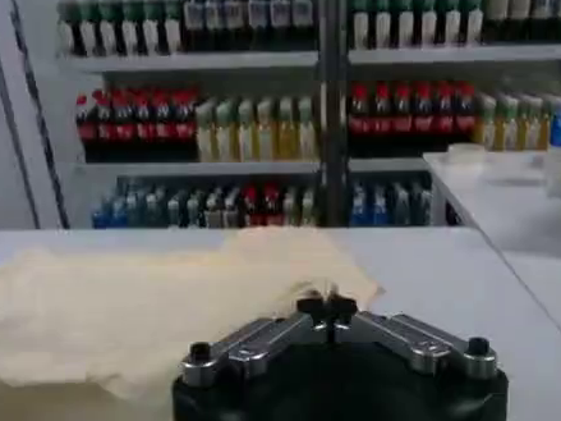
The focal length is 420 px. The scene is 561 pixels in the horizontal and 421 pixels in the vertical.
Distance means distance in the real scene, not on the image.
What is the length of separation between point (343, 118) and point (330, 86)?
0.348 feet

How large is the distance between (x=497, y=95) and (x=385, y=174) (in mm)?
485

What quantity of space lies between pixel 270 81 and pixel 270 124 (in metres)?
0.333

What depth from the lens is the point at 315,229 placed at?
0.751 meters

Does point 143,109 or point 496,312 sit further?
point 143,109

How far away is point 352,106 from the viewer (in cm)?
141.5

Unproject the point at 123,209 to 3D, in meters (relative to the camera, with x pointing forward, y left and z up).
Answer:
(1.629, 0.582, 0.004)

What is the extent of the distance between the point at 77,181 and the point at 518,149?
170.8cm

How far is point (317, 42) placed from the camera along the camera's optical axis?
1.344 metres

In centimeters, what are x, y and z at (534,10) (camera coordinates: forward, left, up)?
(128.7, -81.3, 63.7)

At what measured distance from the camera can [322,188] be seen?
1.437 m

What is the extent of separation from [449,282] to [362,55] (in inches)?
39.23

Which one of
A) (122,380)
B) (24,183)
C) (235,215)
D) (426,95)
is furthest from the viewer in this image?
(24,183)

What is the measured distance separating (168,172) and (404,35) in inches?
36.69

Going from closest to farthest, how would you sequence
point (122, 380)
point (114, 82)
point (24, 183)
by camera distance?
point (122, 380) < point (114, 82) < point (24, 183)

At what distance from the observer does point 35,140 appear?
224.9cm

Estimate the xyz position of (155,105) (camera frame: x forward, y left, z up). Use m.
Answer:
(1.516, 0.432, 0.364)

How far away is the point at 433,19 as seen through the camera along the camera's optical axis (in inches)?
52.54

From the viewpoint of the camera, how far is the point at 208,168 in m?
1.516

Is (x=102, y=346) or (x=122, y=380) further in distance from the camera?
(x=102, y=346)

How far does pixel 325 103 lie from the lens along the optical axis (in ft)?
4.329

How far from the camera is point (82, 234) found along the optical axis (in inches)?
31.22

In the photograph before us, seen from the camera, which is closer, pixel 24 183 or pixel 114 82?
pixel 114 82
